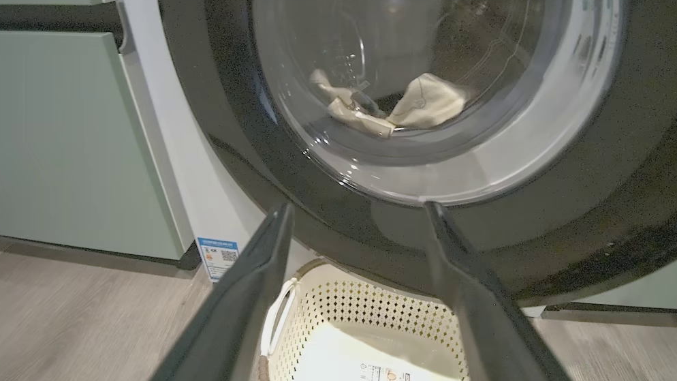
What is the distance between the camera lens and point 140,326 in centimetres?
61.9

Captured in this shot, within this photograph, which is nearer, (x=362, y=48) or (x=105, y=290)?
(x=362, y=48)

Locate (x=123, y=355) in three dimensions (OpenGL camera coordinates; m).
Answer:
(-0.354, -0.272, -0.579)

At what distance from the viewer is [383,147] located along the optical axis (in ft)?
1.431

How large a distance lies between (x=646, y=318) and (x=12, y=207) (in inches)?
45.32

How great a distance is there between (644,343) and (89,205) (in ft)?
3.195

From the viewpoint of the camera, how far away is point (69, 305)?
65.4 centimetres

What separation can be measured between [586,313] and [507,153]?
439 millimetres

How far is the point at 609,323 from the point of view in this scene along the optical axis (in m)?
0.586

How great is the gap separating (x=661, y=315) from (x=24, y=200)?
1.148 metres

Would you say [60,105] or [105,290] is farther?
[105,290]

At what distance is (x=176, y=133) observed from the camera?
430 millimetres

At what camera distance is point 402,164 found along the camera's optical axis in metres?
0.421

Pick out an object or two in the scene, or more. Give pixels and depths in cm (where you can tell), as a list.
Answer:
- sage-green cabinet (27,142): 48.0 cm
- door (660,128)
- white washing machine (175,115): 41.1 cm
- small blue-white sticker (218,257): 58.1 cm
- basket (360,299): 55.4 cm
- dark bar handle (20,16): 37.3 cm

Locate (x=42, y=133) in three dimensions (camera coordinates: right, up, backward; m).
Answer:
(-0.411, 0.078, -0.465)

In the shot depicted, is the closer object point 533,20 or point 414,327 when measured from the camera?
point 533,20

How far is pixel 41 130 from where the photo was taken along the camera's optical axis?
1.517 feet

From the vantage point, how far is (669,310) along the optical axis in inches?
20.56
